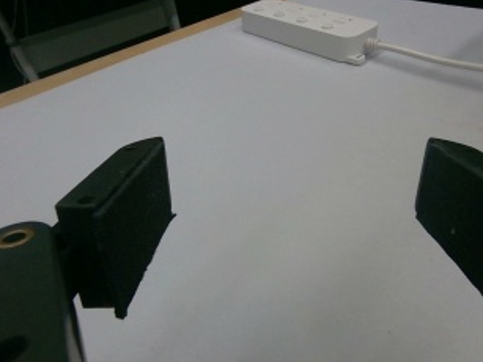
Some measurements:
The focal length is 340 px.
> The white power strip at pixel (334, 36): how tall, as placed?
about 3.3 cm
